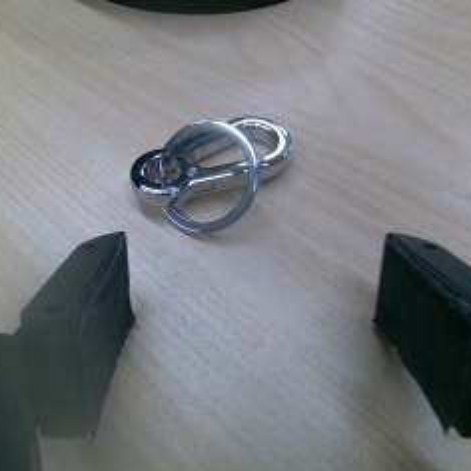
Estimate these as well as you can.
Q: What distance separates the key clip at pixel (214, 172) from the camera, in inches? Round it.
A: 5 inches
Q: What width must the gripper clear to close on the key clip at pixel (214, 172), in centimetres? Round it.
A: 3 centimetres
